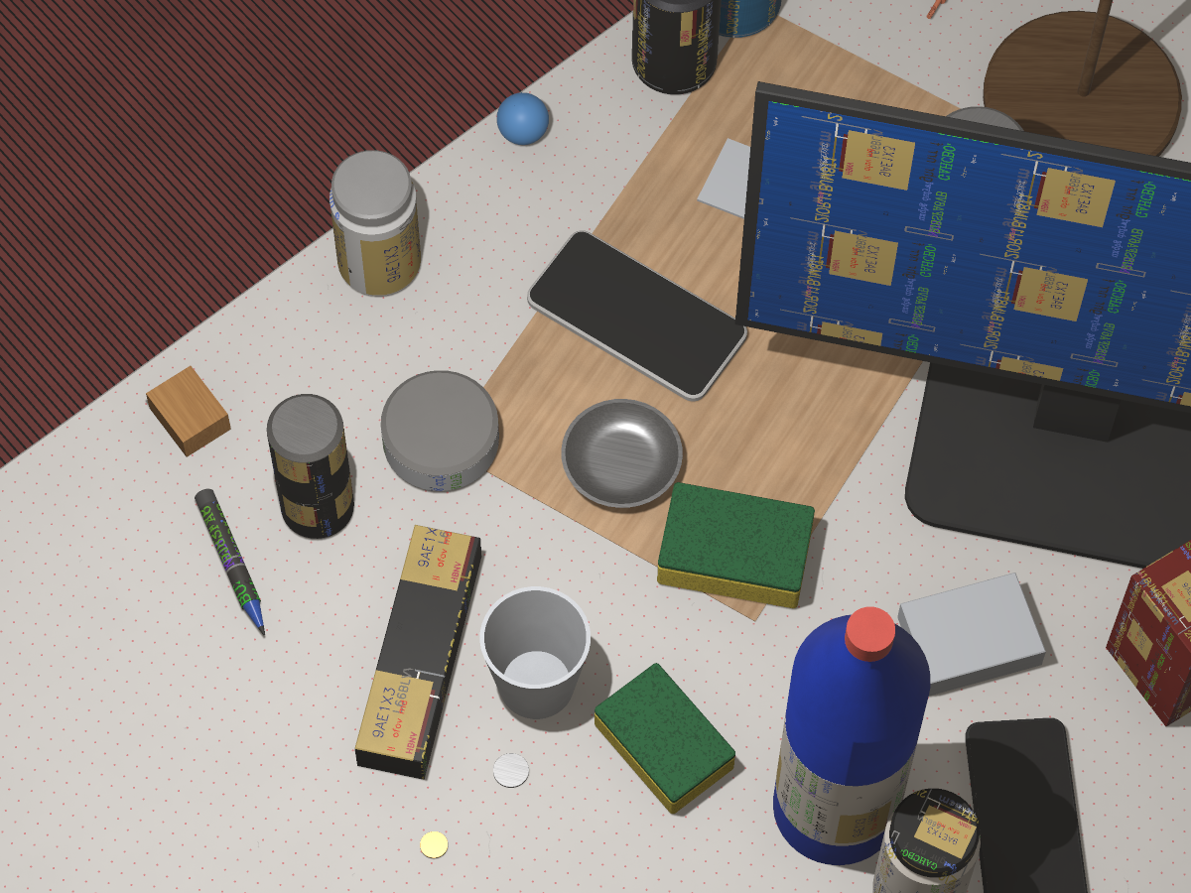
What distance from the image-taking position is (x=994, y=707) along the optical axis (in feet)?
7.86

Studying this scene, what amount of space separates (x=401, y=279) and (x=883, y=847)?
582 millimetres

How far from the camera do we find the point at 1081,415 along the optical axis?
96.33 inches

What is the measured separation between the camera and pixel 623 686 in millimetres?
2369

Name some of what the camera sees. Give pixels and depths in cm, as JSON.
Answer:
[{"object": "can", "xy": [311, 465], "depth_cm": 233.8}, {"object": "coin", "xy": [510, 770], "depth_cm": 237.0}]

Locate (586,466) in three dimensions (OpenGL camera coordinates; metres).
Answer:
(-0.007, -0.015, -2.470)

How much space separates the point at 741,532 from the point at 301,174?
44.21 inches

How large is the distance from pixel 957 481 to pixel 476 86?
1.14 metres

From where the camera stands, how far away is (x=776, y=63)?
2629 mm

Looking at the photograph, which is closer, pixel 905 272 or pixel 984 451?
pixel 905 272

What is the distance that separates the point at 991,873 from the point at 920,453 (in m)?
0.32

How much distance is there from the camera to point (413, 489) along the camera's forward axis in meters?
2.47

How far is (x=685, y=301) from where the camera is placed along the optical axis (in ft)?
8.29

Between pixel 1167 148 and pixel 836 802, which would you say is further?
pixel 1167 148

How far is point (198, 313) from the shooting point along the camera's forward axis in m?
3.34

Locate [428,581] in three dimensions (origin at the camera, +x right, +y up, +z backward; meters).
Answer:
(-0.118, -0.096, -2.397)

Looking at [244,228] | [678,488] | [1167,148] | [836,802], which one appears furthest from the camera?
[244,228]

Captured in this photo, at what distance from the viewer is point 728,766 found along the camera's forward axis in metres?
2.36
